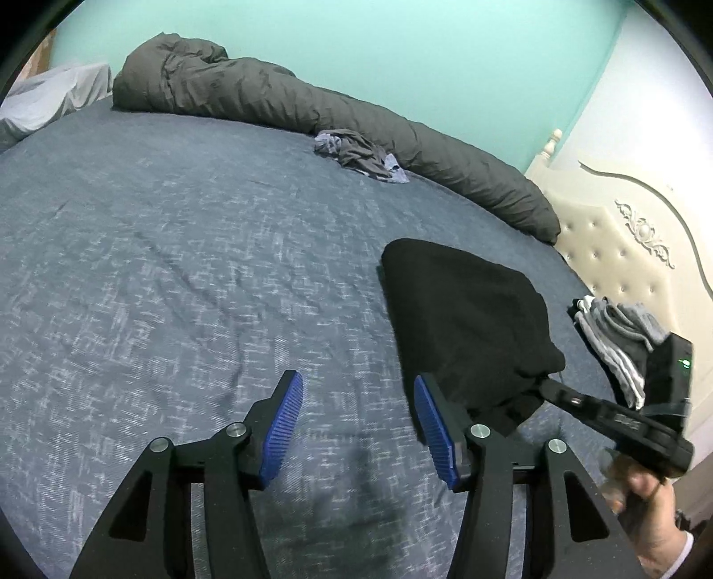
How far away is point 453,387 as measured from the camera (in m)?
0.207

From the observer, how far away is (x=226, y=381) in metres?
0.168

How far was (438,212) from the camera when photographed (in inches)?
24.84

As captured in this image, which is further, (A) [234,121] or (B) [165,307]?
(A) [234,121]

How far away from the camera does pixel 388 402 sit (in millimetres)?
217

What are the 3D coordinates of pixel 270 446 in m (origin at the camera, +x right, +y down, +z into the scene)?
(-0.025, 0.042, 0.070)

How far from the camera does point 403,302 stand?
265 mm

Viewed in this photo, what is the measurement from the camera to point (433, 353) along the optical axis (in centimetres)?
22.4

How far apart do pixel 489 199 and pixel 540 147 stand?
0.670 metres

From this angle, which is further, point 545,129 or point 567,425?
point 545,129

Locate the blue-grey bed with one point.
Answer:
(178,276)

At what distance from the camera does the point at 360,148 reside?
1.870 feet

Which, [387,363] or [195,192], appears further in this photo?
[195,192]

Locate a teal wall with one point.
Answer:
[356,48]

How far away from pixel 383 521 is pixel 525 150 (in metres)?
1.505

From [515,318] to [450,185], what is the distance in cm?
67.2

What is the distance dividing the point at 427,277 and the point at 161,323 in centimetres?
24.1

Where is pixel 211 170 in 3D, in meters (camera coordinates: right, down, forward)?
(-0.222, -0.204, 0.342)

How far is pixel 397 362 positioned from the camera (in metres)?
0.248

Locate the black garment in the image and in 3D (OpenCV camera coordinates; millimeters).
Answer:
(463, 311), at (104, 8, 253)
